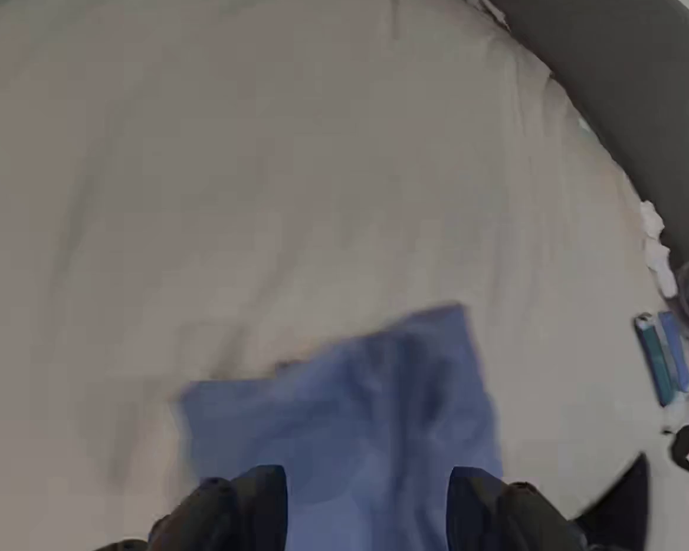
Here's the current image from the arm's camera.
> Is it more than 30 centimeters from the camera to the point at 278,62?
yes
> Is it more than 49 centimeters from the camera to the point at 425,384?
no
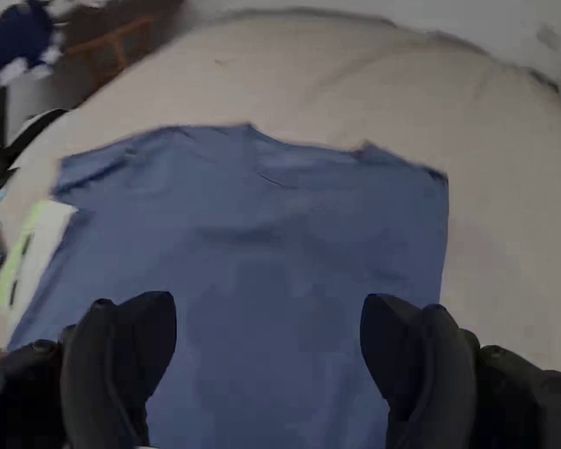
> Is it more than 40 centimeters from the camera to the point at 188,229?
no
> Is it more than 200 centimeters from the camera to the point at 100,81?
no
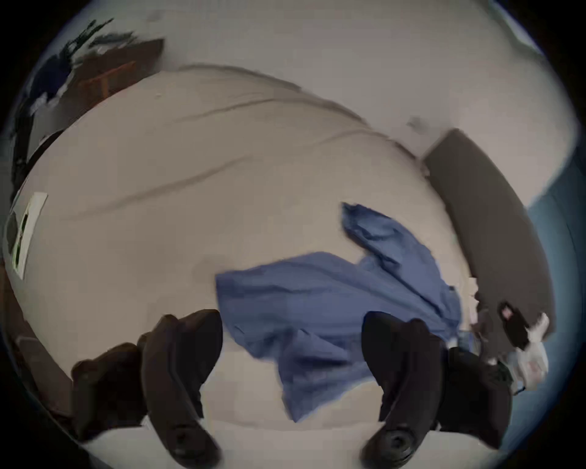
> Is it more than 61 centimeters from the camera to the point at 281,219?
no
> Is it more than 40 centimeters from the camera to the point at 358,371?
no
